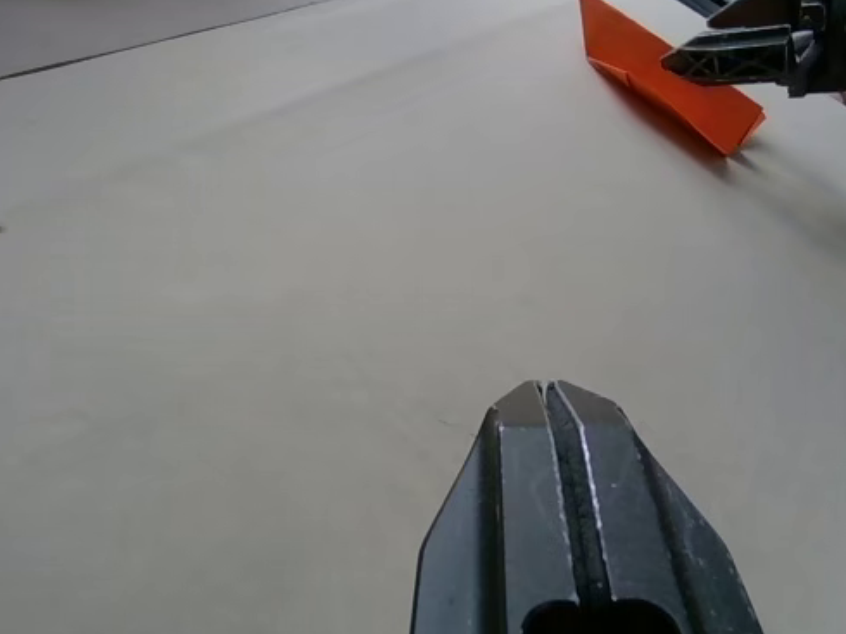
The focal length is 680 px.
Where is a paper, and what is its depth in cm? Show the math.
Pixel: (624, 52)
Endpoints: (582, 22), (749, 134)
Apparent size = sqrt((749 - 582)^2 + (134 - 22)^2) = 201 px
Actual size: about 13.3 cm
Depth = focal length * actual size / apparent size = 680 * 13.3 / 201 = 45.0 cm
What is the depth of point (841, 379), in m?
0.306
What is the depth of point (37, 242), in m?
0.194
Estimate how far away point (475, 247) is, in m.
0.267
